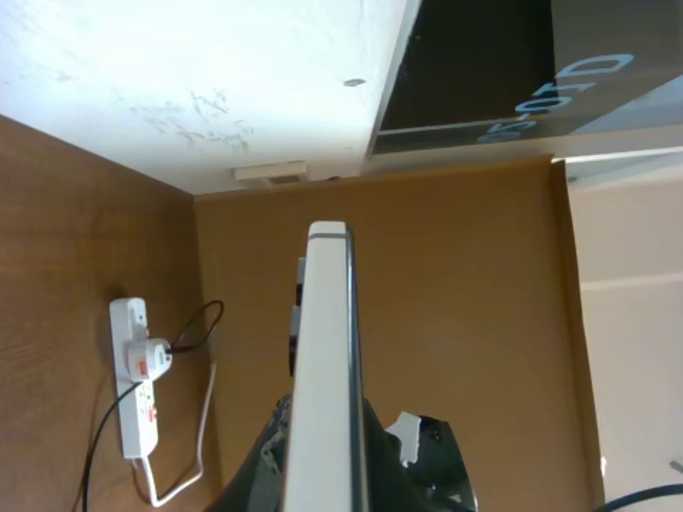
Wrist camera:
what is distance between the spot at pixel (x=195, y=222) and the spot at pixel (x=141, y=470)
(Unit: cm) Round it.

Roughly 53 cm.

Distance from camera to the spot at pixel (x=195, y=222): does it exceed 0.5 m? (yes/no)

Yes.

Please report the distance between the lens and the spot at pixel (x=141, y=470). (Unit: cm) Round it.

Roughly 63 cm.

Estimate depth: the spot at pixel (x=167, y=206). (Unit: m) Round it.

Roughly 0.83 m.

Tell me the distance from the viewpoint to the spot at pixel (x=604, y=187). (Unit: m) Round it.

Roughly 2.24 m.

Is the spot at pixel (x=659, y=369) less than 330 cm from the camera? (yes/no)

Yes.

